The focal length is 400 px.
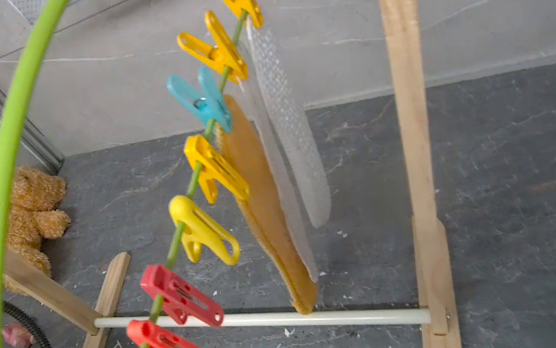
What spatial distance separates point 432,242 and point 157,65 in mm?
531

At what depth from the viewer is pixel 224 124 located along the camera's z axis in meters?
0.276

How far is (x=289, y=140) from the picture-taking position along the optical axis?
373mm

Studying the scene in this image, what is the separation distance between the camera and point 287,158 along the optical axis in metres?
0.392

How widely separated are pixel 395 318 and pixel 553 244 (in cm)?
15.5

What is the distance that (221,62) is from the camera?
0.961 ft

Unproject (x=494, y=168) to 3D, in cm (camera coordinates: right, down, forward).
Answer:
(22.7, 0.0, 48.8)

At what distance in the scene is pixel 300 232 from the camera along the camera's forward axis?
1.244 feet

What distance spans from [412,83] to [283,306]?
0.317 metres

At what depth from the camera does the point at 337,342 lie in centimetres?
41.3

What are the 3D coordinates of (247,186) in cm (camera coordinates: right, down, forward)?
(-2.3, 0.9, 28.1)

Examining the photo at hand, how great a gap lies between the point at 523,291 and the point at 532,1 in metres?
0.310

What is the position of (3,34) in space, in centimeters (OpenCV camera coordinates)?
(-48.2, -22.8, 67.5)

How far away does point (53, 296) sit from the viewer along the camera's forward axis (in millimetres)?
448

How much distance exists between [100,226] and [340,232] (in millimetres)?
416

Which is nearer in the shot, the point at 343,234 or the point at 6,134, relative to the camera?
the point at 6,134

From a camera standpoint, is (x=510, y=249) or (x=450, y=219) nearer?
(x=510, y=249)

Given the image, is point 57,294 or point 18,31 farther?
point 18,31

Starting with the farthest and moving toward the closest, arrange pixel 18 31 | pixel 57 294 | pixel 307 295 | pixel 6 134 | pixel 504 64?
1. pixel 18 31
2. pixel 504 64
3. pixel 57 294
4. pixel 307 295
5. pixel 6 134

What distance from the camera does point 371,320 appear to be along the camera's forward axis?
0.400 m

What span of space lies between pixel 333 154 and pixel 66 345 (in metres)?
0.460

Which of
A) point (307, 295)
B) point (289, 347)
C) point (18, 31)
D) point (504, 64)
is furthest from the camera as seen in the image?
point (18, 31)

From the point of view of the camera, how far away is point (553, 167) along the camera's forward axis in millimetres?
466
